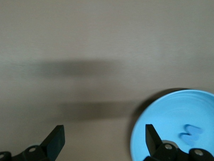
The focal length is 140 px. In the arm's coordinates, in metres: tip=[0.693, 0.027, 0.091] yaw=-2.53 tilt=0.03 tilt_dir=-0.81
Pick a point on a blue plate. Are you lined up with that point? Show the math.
Blue plate: at (170, 122)
Where the gripper would land: (108, 103)
Gap right in the picture: about 0.117 m
Gap up in the picture: about -0.037 m
Picture right, in the arm's axes = (cos(yaw), sin(yaw)) = (cos(-2.53), sin(-2.53)) = (-0.819, -0.574)
Picture up, in the arm's axes = (-sin(yaw), cos(yaw)) = (0.574, -0.819)
Move = gap right * picture right + gap up * picture up = 0.117 * (-0.819, -0.574) + (-0.037) * (0.574, -0.819) = (-0.117, -0.037) m
Target = tip + move = (0.693, 0.027) + (-0.117, -0.037) = (0.576, -0.010) m
Length of the move = sqrt((-0.117)^2 + (-0.037)^2) = 0.123 m
Lined up (within 0.02 m)? 0.123 >= 0.02, so no
